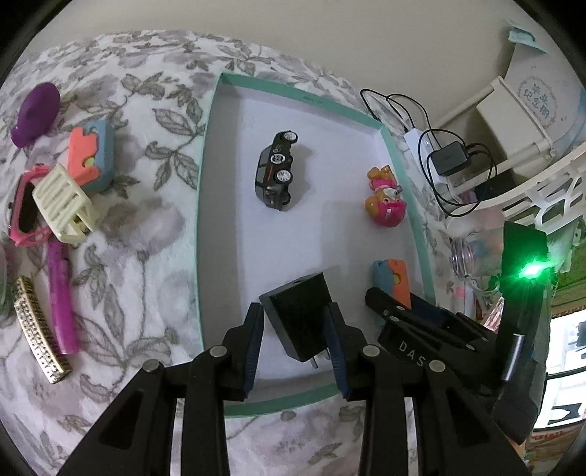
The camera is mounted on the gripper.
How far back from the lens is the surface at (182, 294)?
13.8 centimetres.
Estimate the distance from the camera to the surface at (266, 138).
20.0 centimetres.
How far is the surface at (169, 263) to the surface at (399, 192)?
23.5 centimetres.
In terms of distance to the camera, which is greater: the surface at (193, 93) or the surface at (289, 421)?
The surface at (193, 93).
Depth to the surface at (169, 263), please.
13.9 centimetres.
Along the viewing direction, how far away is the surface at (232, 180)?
17.3 centimetres.
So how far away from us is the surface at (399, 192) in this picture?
22.6 centimetres.
